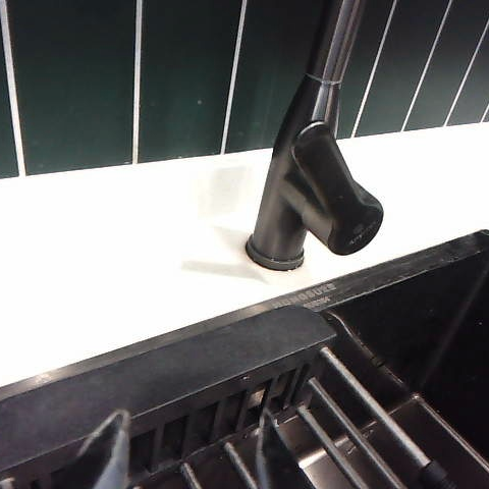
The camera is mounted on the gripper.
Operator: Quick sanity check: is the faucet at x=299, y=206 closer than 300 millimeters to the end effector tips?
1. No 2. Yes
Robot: 2. Yes
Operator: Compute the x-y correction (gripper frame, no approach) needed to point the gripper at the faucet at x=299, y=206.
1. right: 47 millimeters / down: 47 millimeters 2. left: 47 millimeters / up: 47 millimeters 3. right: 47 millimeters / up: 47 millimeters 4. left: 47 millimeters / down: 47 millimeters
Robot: 1. right: 47 millimeters / down: 47 millimeters
